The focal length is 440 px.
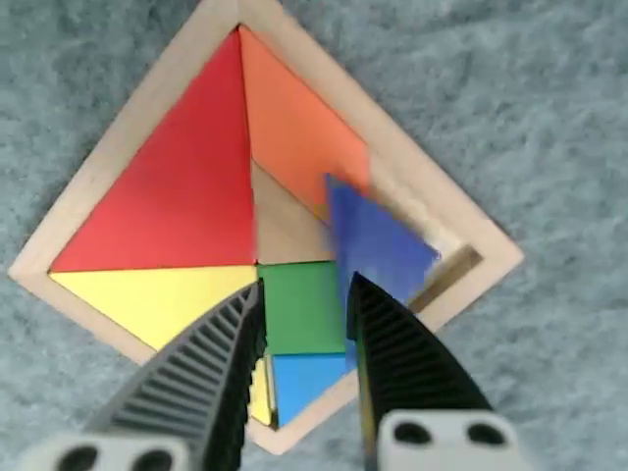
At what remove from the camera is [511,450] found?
0.070 meters

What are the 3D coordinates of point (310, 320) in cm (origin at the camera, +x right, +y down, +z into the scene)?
(-0.1, 2.8, 15.3)

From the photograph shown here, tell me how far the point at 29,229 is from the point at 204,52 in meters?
0.086

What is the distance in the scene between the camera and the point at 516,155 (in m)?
0.140

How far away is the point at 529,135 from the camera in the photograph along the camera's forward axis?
13.7 centimetres

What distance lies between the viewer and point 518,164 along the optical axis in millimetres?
141

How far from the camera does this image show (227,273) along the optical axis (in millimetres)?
148

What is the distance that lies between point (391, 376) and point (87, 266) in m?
0.109

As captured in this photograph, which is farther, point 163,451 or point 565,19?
point 565,19

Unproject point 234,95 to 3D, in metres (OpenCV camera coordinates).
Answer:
(-0.022, -0.041, 0.126)

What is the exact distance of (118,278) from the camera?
14.9 cm

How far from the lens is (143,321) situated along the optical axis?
0.156 meters

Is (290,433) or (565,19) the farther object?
(290,433)

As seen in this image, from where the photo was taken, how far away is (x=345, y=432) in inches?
7.24

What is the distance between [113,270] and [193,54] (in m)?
0.074

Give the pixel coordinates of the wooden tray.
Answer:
[131, 136]

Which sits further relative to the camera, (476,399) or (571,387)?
(571,387)
